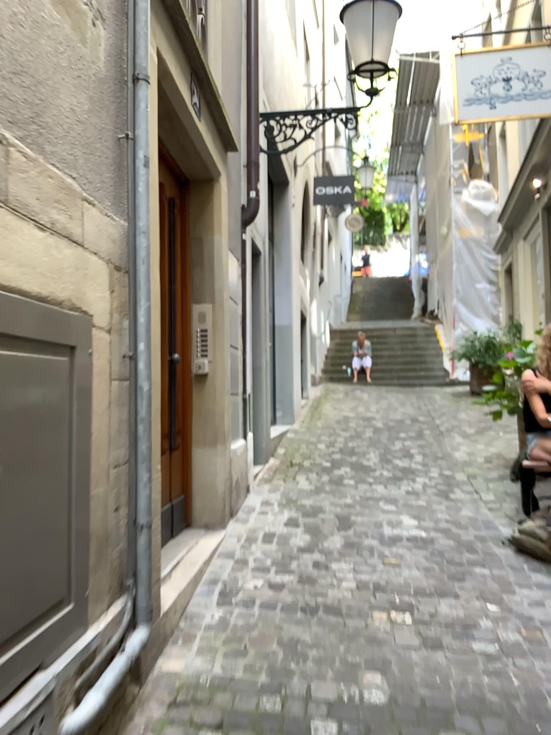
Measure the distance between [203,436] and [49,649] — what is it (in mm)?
2179

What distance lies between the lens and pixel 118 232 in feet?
6.49

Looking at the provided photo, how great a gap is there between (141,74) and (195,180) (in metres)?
1.47

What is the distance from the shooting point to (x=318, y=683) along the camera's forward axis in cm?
215

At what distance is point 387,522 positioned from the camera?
390 centimetres

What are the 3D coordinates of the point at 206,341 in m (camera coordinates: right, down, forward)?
(-0.42, -0.14, 3.71)

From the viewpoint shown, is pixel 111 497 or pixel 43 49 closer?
pixel 43 49

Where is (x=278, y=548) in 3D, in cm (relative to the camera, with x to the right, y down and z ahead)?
(1, 101, 343)

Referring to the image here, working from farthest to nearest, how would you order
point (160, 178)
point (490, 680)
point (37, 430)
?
point (160, 178) → point (490, 680) → point (37, 430)

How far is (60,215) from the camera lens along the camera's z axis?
1.58 metres

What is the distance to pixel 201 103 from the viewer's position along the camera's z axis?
10.6 feet

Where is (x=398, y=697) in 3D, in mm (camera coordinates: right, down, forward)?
(409, 1110, 2078)

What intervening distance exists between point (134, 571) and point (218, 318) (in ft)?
6.73

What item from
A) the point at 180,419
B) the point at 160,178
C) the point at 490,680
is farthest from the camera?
the point at 180,419

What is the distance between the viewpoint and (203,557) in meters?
3.21

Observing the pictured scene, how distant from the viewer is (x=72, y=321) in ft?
5.34

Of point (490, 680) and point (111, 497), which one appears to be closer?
point (111, 497)

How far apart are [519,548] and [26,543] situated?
9.63 ft

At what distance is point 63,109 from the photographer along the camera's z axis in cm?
163

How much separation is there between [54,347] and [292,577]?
1.95 m

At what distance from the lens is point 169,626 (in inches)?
98.1

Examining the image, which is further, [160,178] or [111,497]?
[160,178]

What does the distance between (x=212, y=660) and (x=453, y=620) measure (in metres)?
1.04
